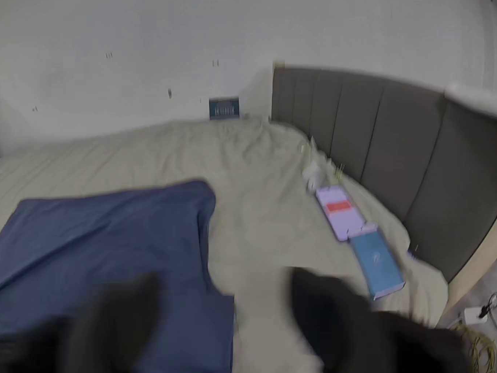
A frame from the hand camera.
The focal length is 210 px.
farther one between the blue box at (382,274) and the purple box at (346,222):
The purple box
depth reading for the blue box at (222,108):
46.5 inches
